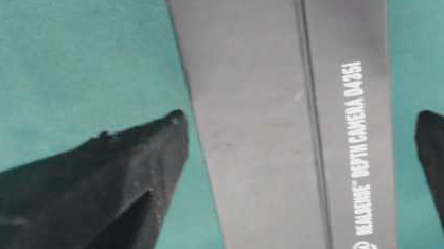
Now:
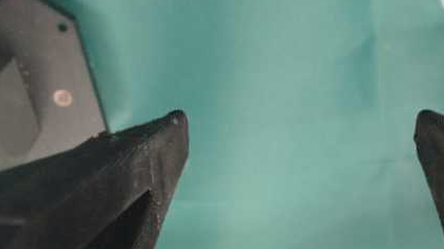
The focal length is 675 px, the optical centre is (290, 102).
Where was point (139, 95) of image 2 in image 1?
out of view
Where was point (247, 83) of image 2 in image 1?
out of view
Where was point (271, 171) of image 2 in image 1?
out of view
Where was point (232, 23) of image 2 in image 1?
out of view
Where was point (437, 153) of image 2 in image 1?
on the gripper
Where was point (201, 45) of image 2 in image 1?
out of view
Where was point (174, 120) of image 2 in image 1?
on the gripper
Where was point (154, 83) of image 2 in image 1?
out of view
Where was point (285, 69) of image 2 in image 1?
out of view
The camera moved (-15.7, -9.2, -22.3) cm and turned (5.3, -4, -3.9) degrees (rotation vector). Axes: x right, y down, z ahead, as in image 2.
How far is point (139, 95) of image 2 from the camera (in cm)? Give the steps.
Match in image 1: out of view, so can't triangulate
Depth by eye ≈ 43.2 cm
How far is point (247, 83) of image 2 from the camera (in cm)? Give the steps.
Match in image 1: out of view, so can't triangulate
Depth by eye ≈ 43.0 cm
